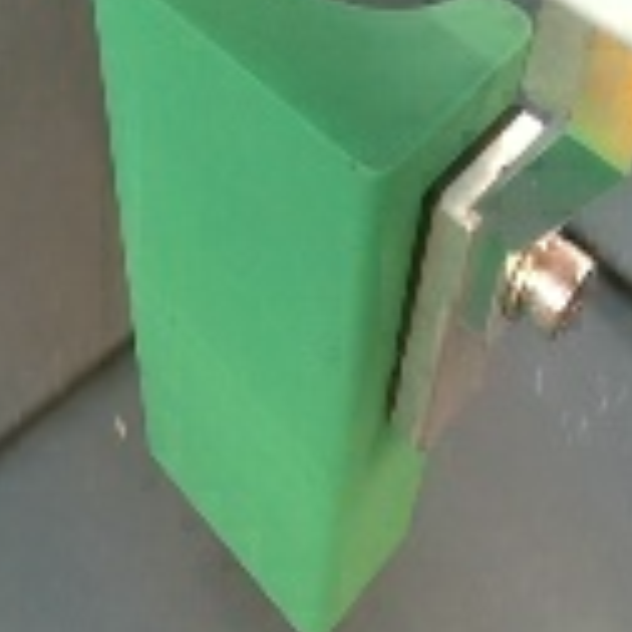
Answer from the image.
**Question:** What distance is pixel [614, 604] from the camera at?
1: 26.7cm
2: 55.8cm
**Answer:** 1

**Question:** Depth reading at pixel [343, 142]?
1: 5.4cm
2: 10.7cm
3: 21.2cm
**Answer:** 2

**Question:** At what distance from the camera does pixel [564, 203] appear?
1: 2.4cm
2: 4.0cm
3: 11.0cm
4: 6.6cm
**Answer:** 3

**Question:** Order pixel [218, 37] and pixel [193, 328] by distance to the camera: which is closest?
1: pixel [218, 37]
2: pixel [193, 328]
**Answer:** 1

